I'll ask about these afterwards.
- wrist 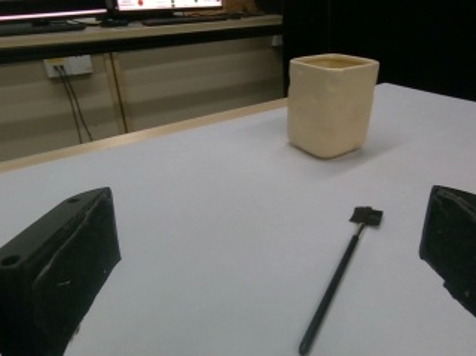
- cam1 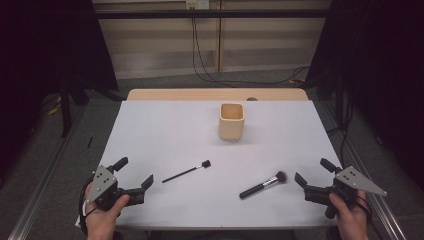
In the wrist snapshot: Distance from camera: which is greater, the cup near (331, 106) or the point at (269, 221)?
the cup near (331, 106)
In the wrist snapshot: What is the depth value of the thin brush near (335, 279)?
0.23 metres
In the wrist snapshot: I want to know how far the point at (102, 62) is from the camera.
1.38 metres
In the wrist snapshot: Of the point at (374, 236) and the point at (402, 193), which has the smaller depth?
the point at (374, 236)
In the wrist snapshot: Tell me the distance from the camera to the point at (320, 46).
1.40 metres
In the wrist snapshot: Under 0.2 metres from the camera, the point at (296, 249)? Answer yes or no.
no
